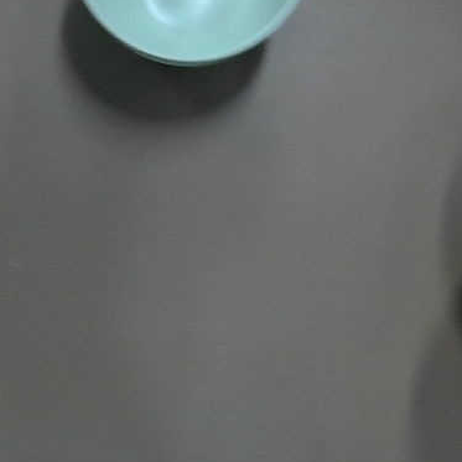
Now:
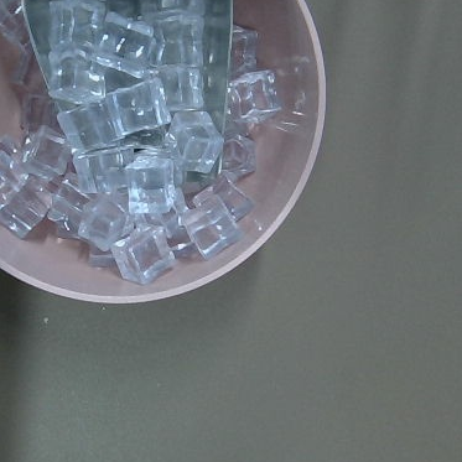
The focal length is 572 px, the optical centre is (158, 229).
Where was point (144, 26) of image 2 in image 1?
out of view
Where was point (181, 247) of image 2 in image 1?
out of view
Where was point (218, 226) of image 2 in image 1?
out of view
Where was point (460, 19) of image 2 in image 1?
out of view
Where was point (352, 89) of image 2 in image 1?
out of view
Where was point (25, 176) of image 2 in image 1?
out of view
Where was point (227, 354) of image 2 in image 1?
out of view
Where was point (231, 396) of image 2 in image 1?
out of view
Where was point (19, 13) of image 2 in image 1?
out of view
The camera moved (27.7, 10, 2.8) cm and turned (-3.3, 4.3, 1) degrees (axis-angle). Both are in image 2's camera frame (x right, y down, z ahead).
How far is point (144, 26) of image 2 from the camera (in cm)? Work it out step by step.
In image 1: out of view, so can't triangulate
Depth by eye ~ 27.7 cm
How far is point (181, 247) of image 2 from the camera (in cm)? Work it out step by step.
In image 1: out of view, so can't triangulate
Depth by eye ~ 30.7 cm
